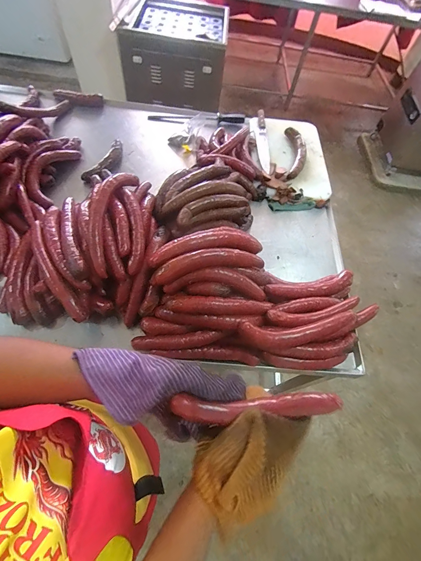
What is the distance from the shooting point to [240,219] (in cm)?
88.0

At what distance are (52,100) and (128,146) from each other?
405 millimetres

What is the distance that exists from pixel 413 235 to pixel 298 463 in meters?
1.86

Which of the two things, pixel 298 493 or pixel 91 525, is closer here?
pixel 91 525

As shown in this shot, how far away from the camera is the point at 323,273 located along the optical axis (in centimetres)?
88.8

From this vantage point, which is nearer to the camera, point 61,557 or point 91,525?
point 61,557

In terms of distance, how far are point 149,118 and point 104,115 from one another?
180 mm

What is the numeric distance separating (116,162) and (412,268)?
6.691 ft

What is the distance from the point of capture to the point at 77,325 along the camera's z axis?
2.476ft

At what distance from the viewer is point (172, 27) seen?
5.574ft

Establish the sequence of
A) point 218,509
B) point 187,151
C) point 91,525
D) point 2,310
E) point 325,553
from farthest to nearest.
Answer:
point 325,553, point 187,151, point 2,310, point 218,509, point 91,525

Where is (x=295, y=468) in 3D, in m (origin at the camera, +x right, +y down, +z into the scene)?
(0.410, 0.908, 1.344)

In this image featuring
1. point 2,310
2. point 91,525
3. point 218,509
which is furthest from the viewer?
point 2,310

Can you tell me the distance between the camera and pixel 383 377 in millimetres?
1533

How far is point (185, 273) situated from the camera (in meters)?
0.67

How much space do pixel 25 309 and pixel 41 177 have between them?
0.45m

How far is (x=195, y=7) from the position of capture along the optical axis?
5.820 ft

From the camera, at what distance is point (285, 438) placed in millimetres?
450

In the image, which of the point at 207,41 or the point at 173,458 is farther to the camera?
the point at 207,41

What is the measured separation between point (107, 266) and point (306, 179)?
2.634 ft

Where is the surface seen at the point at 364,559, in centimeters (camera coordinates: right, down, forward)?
(67.3, 121.7, 121.3)

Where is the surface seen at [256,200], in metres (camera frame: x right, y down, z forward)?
(0.168, -0.293, 1.018)

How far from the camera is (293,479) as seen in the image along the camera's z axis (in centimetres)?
131.3
